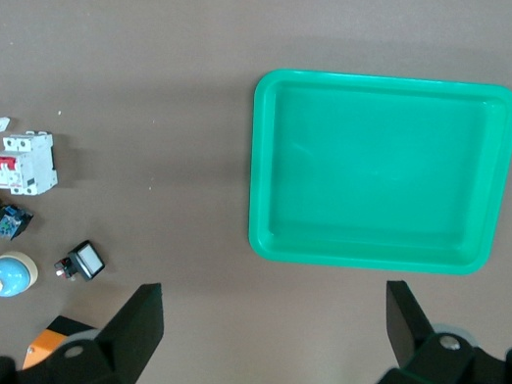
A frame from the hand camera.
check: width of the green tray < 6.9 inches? Nope.
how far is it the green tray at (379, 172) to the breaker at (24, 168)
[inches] 18.1 inches.
